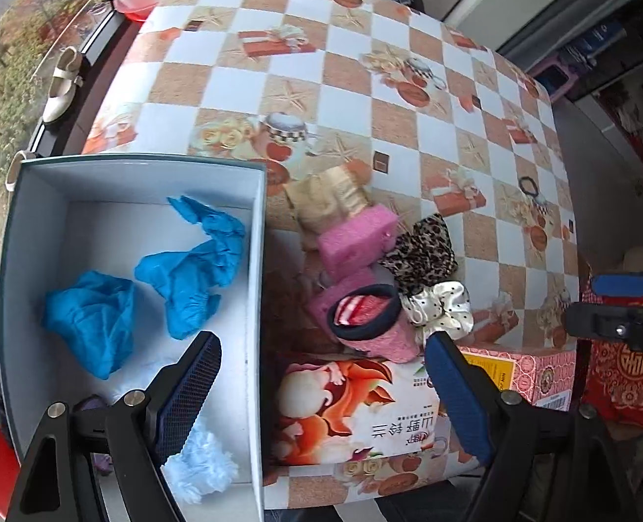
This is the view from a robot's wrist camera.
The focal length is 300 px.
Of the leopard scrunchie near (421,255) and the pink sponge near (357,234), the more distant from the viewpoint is the leopard scrunchie.
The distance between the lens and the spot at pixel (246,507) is 19.2 cm.
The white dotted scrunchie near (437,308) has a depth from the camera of 25.7 cm.
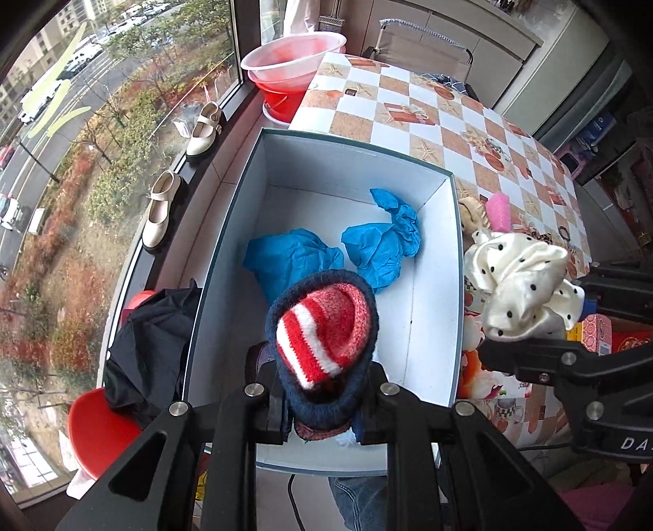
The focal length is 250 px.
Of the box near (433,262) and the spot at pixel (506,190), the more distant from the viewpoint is the spot at pixel (506,190).
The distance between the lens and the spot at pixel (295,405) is 6.9 cm.
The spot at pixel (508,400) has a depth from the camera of 25.4 cm.
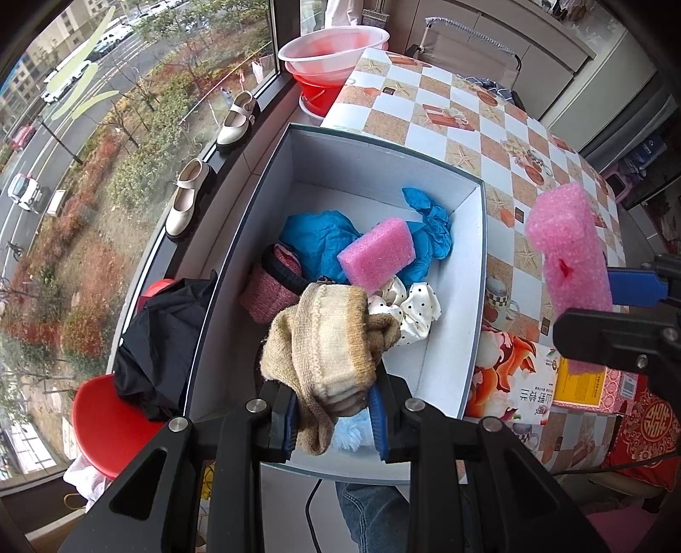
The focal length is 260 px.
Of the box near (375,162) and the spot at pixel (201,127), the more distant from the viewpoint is the spot at pixel (201,127).
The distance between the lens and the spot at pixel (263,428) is 7.2 cm.
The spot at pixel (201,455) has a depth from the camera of 6.0 cm.
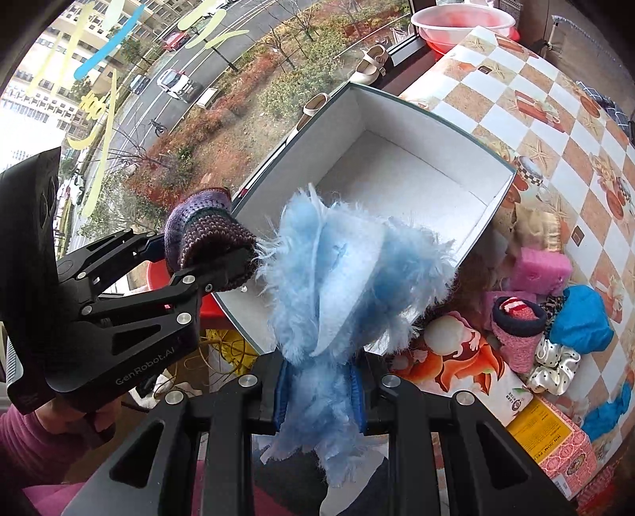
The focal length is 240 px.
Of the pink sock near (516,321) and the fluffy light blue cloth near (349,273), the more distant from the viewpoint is the pink sock.
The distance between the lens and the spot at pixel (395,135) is 26.7 cm.
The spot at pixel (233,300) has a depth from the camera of 26.0 cm.
